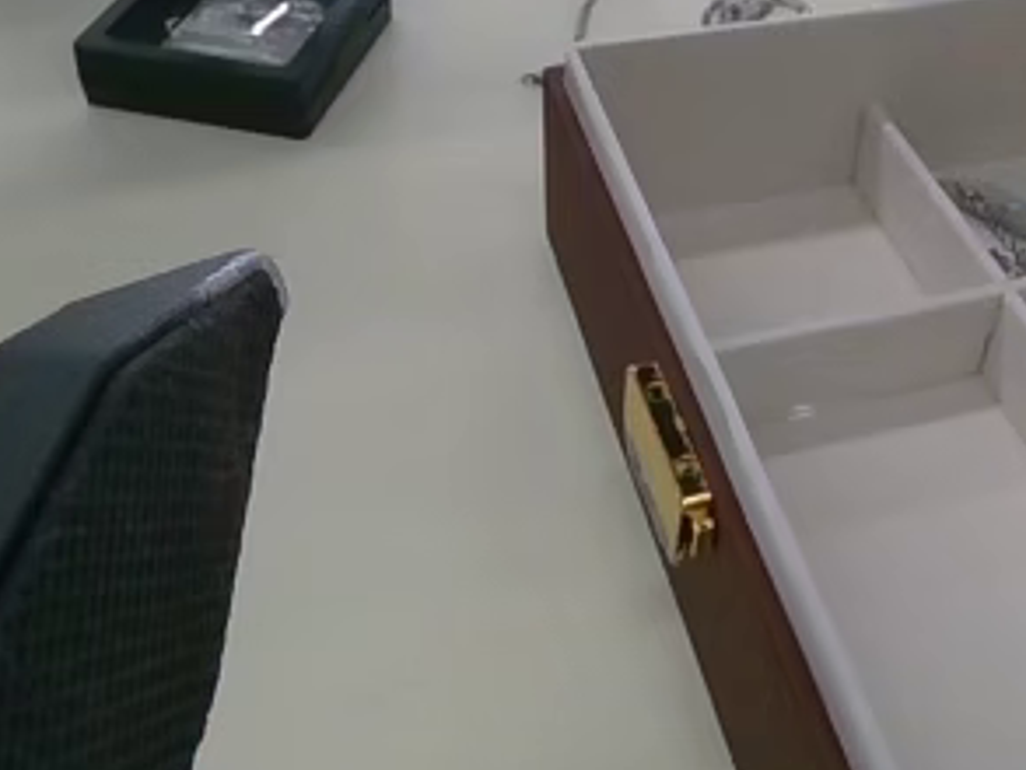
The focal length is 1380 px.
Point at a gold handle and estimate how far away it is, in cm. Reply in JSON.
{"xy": [660, 449], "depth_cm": 24.2}
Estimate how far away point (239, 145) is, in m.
0.378
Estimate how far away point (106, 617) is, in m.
0.069
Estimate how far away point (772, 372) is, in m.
0.287
